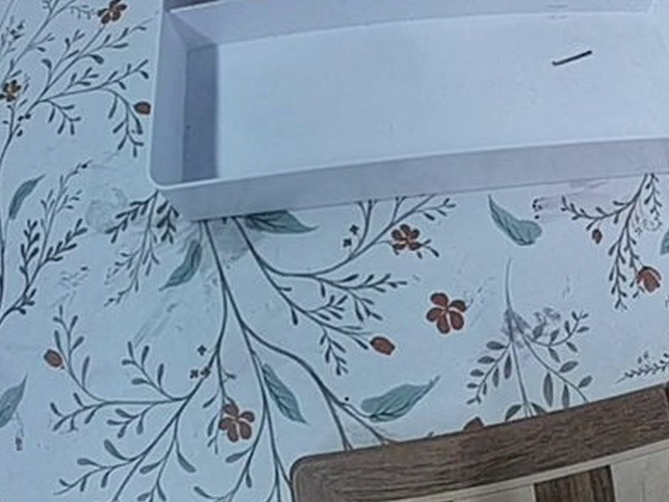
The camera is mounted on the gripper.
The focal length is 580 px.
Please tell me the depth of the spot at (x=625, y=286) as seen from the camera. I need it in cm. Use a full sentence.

The estimated depth of the spot at (x=625, y=286) from the camera is 23.1 cm.

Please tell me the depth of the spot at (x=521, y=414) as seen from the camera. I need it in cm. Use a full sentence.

The estimated depth of the spot at (x=521, y=414) from the camera is 21.7 cm.

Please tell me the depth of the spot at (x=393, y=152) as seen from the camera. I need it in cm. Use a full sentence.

The estimated depth of the spot at (x=393, y=152) from the camera is 25.8 cm.

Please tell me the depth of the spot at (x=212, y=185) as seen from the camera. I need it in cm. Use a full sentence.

The estimated depth of the spot at (x=212, y=185) from the camera is 22.6 cm.

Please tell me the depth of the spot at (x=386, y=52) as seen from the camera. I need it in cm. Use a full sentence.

The estimated depth of the spot at (x=386, y=52) from the camera is 27.8 cm.

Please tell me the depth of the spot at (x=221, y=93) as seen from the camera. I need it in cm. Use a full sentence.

The estimated depth of the spot at (x=221, y=93) from the camera is 27.7 cm.

